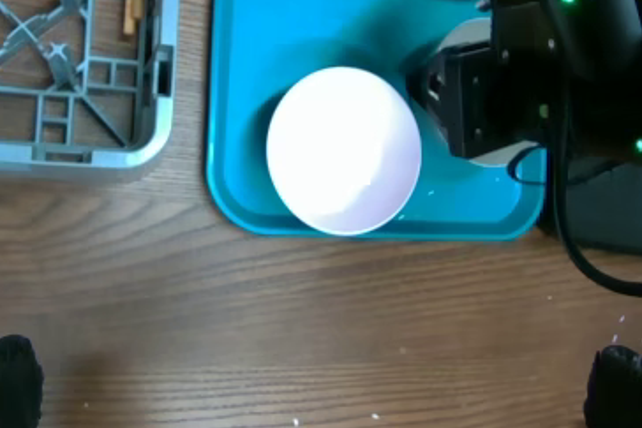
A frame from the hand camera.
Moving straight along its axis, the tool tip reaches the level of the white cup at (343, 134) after 33 centimetres.
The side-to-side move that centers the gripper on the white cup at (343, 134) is 2 centimetres right.
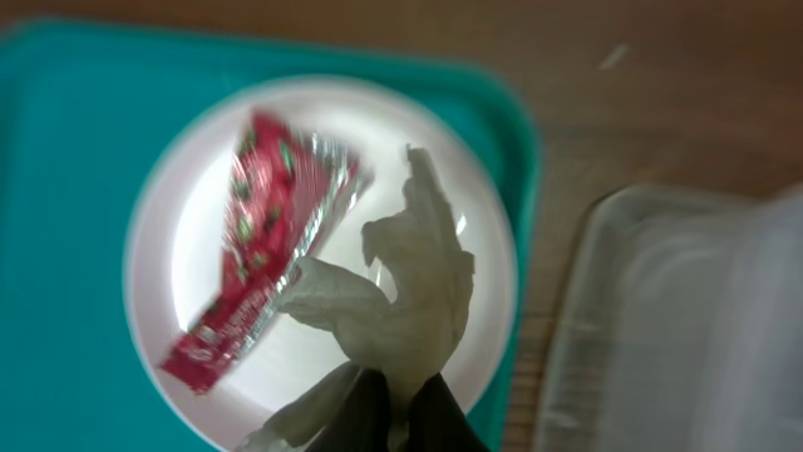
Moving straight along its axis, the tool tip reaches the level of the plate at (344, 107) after 12 centimetres.
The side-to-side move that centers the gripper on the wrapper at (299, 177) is 5 centimetres left.
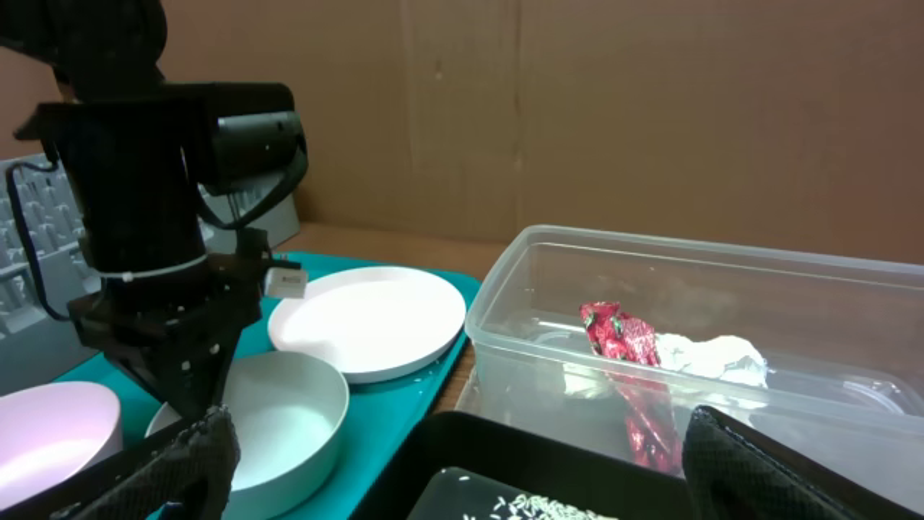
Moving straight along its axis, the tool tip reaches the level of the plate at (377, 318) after 33 centimetres.
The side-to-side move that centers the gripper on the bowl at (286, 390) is 13 centimetres left.
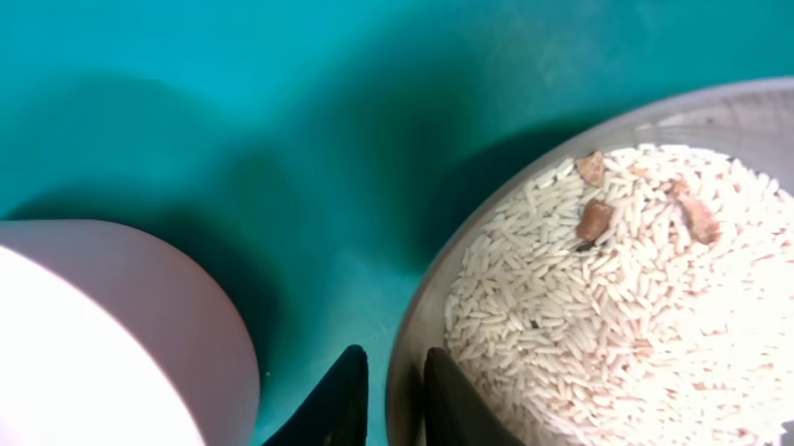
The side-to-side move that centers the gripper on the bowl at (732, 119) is 8 centimetres right.
